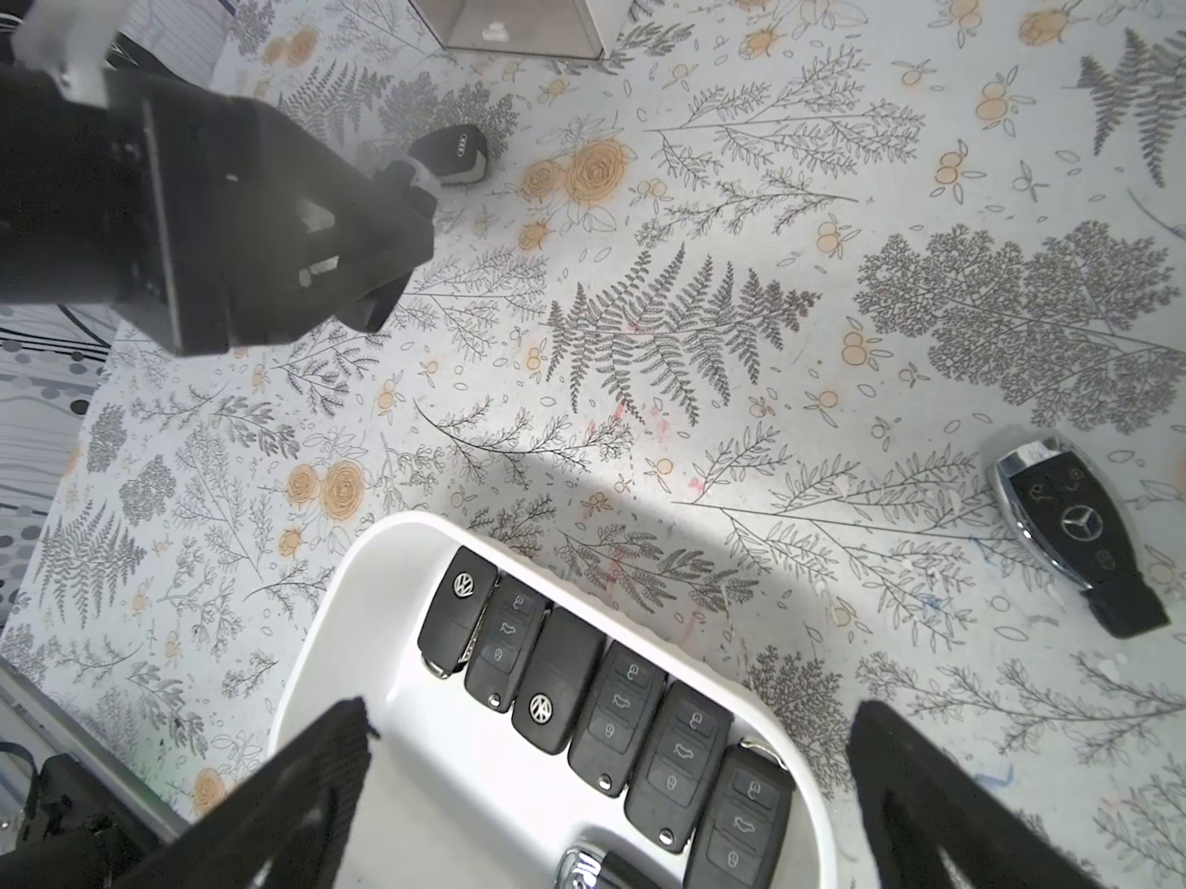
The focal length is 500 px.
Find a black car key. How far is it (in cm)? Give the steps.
Location: (682, 754)
Edges: (641, 753), (711, 781)
Span in pixels = √((711 - 641)² + (781 - 753)²) = 75 px
Real span ≈ 3.2 cm
Distance from the camera = focal length × real span / span in pixels = 500 × 3.2 / 75 = 21.3 cm
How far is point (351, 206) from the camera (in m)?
0.179
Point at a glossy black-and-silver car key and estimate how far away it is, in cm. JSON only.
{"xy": [1057, 507], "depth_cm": 19.8}
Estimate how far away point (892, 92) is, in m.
0.267
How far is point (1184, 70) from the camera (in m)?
0.222
